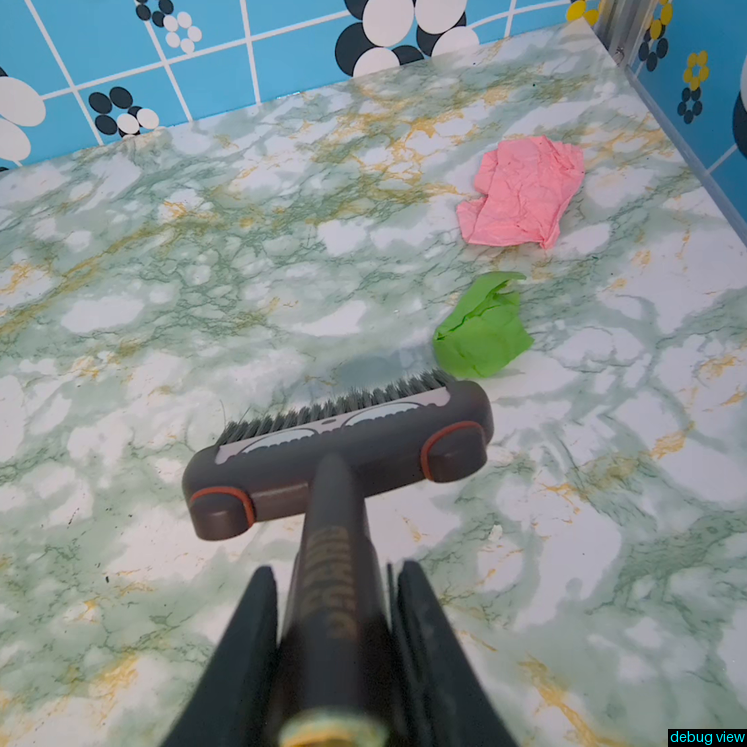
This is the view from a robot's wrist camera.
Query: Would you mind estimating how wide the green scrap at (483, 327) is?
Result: 0.06 meters
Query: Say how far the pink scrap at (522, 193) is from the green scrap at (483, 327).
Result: 0.12 meters
